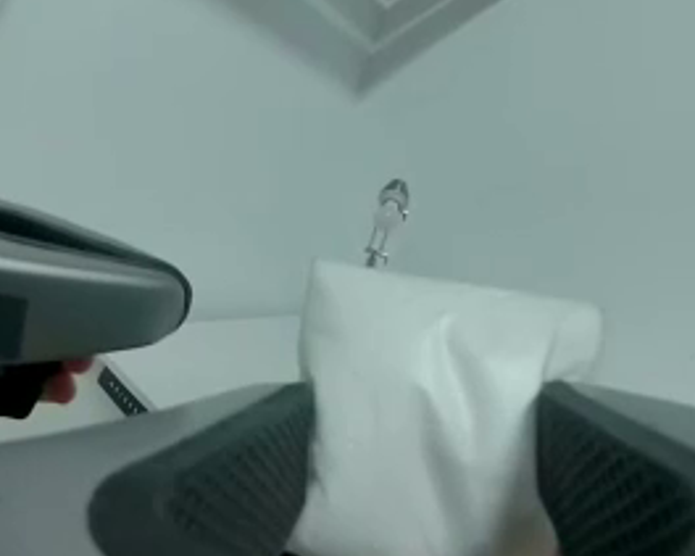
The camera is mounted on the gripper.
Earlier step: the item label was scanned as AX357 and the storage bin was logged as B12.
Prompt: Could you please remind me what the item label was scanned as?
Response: AX357.

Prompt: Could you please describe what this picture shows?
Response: A soft white item, like a pack or pouch, is held between two dark, ridged gripper jaws, with a grey device at the left and a small shiny metallic object beyond, against pale surfaces.

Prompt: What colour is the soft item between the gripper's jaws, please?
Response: White.

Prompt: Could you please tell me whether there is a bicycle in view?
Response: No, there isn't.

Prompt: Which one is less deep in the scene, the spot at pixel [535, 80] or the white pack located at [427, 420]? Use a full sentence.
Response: Measured from the camera, the closer of the spot at pixel [535, 80] and the white pack located at [427, 420] is the white pack located at [427, 420].

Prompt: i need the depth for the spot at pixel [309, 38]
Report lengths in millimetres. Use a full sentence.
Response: The distance from the camera to the spot at pixel [309, 38] is 963 millimeters.

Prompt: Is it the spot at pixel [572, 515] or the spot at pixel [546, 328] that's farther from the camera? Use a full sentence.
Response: Between the spot at pixel [572, 515] and the spot at pixel [546, 328], the more distant from the lens is the spot at pixel [546, 328].

